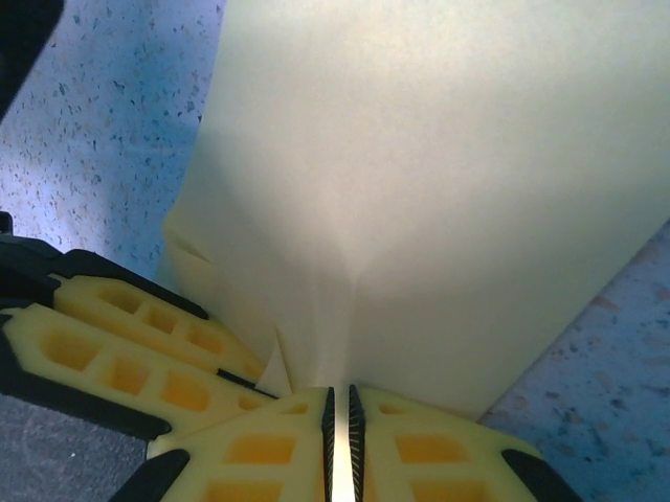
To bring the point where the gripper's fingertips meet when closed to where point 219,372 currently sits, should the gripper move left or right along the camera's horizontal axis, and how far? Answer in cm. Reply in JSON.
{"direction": "left", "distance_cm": 2.9}

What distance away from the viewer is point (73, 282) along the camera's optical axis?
0.310 ft

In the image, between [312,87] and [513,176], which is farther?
[312,87]

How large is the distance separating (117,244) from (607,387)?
0.148 metres

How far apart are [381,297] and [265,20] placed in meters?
0.068

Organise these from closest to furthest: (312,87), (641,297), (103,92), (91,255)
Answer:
(641,297)
(312,87)
(91,255)
(103,92)

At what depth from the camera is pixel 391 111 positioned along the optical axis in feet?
0.260

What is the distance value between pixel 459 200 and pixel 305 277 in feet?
0.134

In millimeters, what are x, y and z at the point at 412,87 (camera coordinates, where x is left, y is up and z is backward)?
(-14, 31, -76)

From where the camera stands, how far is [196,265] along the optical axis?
12.0 cm

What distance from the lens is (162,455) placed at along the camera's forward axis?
0.202ft

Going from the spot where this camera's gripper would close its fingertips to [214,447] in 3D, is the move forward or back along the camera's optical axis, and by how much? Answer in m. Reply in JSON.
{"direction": "back", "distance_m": 0.028}

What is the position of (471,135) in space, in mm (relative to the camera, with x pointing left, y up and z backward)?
(-24, 21, -71)

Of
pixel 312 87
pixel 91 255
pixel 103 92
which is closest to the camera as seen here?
pixel 312 87

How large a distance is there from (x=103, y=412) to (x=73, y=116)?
12.8cm

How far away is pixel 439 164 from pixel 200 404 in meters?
0.068

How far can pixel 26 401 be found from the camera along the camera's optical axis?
0.061 metres

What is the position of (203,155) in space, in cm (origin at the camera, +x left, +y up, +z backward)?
(3.6, 2.7, -11.2)

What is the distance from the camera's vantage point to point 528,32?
6.4 centimetres

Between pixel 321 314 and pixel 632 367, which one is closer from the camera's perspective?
pixel 632 367

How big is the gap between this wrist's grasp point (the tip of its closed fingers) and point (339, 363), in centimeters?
1.0

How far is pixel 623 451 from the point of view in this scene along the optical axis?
0.065 m

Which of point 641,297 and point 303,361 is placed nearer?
point 641,297

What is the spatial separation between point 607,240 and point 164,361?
0.085m

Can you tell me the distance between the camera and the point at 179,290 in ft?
0.414

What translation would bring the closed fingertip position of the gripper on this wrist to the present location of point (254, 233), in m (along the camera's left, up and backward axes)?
(0.022, 0.040, -0.012)

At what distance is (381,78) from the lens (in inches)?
3.12
